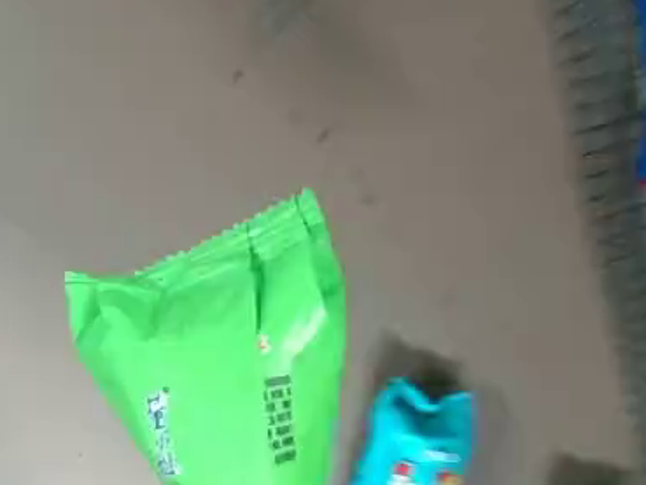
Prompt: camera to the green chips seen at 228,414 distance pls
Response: 4.5 in

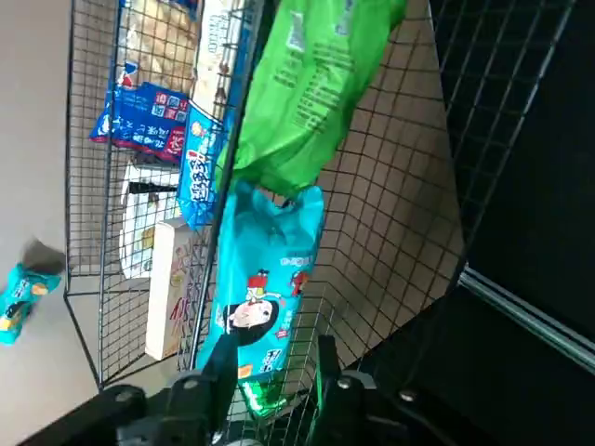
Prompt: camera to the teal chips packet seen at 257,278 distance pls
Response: 7.0 in

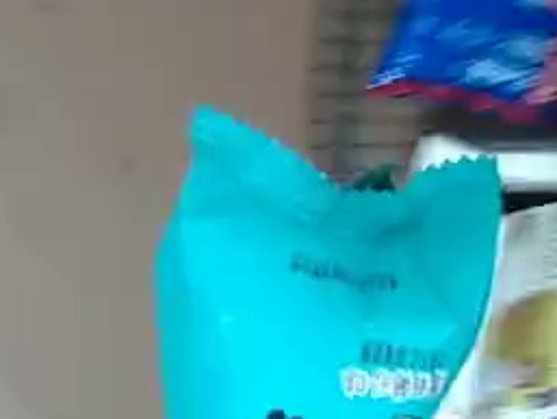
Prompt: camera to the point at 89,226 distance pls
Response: 15.4 in

